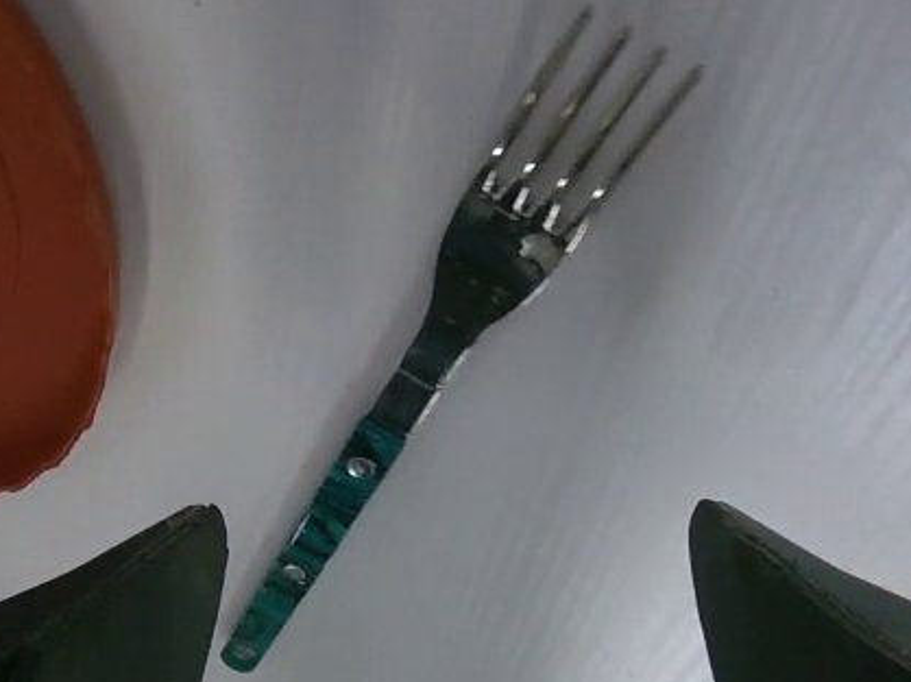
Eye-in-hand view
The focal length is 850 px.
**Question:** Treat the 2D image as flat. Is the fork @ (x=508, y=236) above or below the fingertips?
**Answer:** Above

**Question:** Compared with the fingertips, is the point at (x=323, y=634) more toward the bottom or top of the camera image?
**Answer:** Bottom

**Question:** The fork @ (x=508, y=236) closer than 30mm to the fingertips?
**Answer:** No

